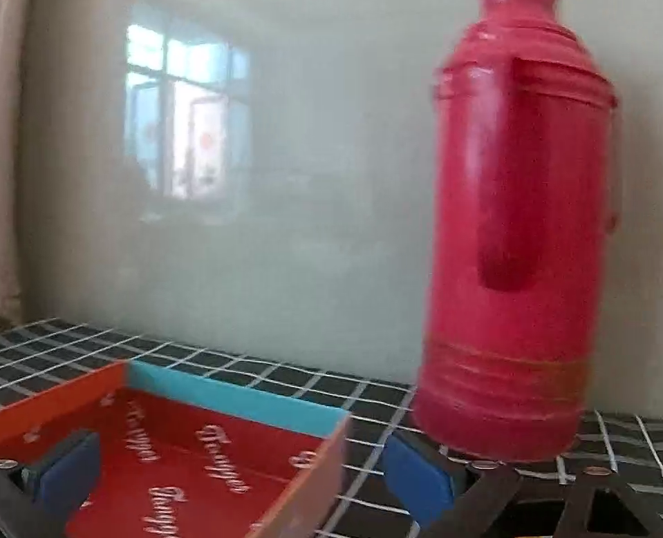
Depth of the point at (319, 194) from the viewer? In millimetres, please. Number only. 536
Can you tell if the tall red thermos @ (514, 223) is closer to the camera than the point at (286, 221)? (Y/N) Y
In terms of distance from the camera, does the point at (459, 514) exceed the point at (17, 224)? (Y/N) N
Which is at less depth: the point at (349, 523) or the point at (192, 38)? point at (349, 523)
